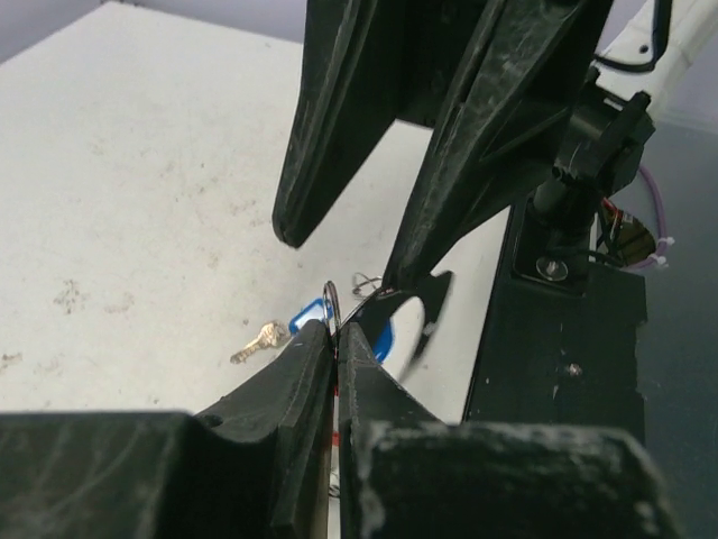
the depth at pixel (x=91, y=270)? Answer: 44.1 centimetres
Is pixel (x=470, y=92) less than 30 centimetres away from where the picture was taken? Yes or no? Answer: yes
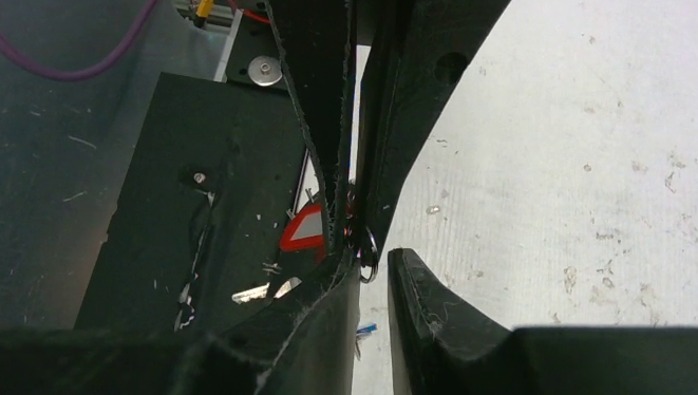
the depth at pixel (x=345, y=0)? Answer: 9.4 centimetres
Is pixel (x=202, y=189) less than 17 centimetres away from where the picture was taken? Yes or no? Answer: no
